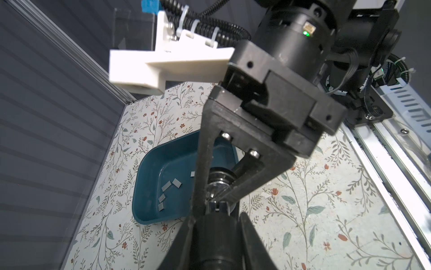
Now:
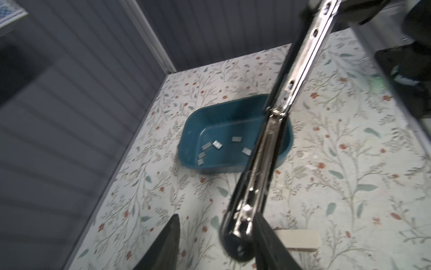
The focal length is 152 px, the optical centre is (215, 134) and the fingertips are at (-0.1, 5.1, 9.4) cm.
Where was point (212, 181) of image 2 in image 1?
[174, 226]
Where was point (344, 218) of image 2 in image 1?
[299, 248]
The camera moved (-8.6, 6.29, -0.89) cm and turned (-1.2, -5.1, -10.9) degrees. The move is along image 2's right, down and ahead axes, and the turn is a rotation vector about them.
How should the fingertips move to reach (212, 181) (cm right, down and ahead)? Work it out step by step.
Same point in image 1: (174, 226)
Lens distortion: small
Without the rotation = (174, 226) rotated by (1.2, 5.1, 10.9) degrees = (173, 212)
Disparity in x = 173 − 212 = -39 px
Pixels from centre = 173 − 215 = -42 px
Depth = (focal length × move right − pixels from centre × move ahead) / disparity = (152 × (-8.6) − (-42) × (-0.89)) / (-39) = (-1307.2 − 37.38) / (-39) = -1344.58 / (-39) = 34.5 cm
Right of the camera ≈ -0.8 cm
Down from the camera ≈ 9.8 cm
From the fingertips = (right, down, depth) − fingertips = (-0.8, 9.8, 34.5) − (-0.1, 5.1, 9.4) = (-0.7, 4.7, 25.1) cm
Between the fingers? no
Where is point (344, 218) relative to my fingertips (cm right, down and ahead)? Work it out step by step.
Same point in image 1: (299, 248)
Lens distortion: small
Without the rotation = (299, 248) rotated by (1.2, 5.1, 10.9) degrees = (292, 264)
Disparity in x = 292 − 344 = -52 px
Pixels from centre = 292 − 215 = 77 px
Depth = (focal length × move right − pixels from centre × move ahead) / disparity = (152 × (-8.6) − 77 × (-0.89)) / (-52) = (-1307.2 − (-68.53)) / (-52) = -1238.67 / (-52) = 23.8 cm
Right of the camera ≈ 20.2 cm
Down from the camera ≈ 12.3 cm
From the fingertips = (right, down, depth) − fingertips = (20.2, 12.3, 23.8) − (-0.1, 5.1, 9.4) = (20.3, 7.2, 14.4) cm
Between the fingers? no
